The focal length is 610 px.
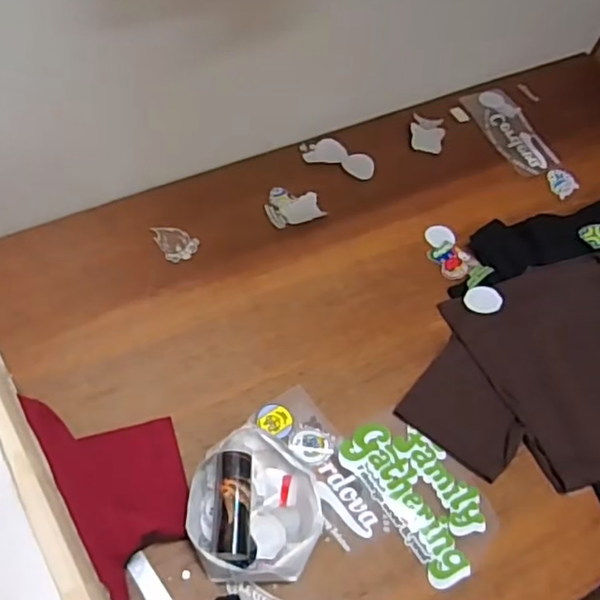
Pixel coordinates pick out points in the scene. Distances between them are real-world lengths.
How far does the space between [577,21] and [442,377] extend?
3.155 feet

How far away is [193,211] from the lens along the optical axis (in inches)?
42.79

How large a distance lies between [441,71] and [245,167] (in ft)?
1.536

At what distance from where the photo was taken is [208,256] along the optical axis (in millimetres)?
1025

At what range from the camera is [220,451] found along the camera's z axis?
0.773 meters

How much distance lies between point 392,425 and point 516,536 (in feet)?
0.743

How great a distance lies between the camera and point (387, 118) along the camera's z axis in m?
1.308

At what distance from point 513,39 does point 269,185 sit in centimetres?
65.9

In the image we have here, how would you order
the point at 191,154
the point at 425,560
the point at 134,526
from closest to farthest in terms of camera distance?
1. the point at 134,526
2. the point at 425,560
3. the point at 191,154

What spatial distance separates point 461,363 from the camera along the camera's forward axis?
980mm

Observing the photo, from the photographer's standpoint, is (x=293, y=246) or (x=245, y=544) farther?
(x=293, y=246)

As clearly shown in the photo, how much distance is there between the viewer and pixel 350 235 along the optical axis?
3.635ft

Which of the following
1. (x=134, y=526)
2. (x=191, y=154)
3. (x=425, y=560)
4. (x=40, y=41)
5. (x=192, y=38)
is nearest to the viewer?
(x=134, y=526)

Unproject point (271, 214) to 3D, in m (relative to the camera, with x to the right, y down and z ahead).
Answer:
(-0.056, -0.143, 1.102)

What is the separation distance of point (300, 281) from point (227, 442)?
34.3cm

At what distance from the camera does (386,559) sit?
77.5cm

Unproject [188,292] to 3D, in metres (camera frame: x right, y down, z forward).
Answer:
(-0.184, -0.006, 0.983)

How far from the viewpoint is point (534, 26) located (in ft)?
4.663

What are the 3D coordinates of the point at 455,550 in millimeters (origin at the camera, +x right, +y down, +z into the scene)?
(205, 337, 788)

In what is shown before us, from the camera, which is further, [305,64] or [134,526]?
[305,64]

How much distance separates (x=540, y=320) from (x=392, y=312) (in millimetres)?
235

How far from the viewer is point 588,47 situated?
5.074 feet
